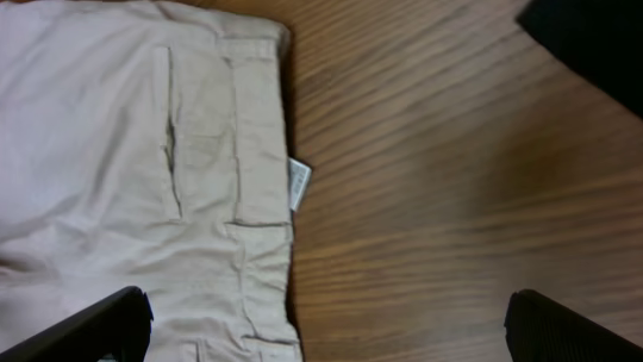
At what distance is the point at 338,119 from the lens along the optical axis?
264mm

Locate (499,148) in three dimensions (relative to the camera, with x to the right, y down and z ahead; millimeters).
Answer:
(107, -20, 228)

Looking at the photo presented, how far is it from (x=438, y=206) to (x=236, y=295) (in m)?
0.188

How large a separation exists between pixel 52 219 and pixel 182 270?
0.156 meters

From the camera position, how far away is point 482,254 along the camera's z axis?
0.246m

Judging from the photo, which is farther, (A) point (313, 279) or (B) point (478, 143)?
(A) point (313, 279)

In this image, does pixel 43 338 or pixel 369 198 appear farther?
pixel 369 198

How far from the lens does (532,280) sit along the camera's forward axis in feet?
0.780

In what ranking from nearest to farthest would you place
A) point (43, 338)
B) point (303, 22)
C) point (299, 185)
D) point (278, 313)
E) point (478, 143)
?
point (43, 338)
point (478, 143)
point (303, 22)
point (299, 185)
point (278, 313)

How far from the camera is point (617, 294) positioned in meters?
0.221

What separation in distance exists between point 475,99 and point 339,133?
0.295 feet

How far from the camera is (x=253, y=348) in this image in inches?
13.24

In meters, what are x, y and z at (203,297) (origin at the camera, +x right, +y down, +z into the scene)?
(-0.105, 0.102, 0.346)

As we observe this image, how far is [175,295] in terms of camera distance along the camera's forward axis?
0.355 meters

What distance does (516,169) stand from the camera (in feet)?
0.747

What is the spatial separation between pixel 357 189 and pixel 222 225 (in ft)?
0.394

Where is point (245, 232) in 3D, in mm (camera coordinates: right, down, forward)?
(-60, 41, 312)

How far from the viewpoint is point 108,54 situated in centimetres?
32.7

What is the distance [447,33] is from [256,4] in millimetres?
134

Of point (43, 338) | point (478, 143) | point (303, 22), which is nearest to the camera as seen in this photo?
point (43, 338)

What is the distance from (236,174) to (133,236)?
0.128 m

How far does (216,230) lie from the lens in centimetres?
32.1

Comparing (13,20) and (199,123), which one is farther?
(13,20)
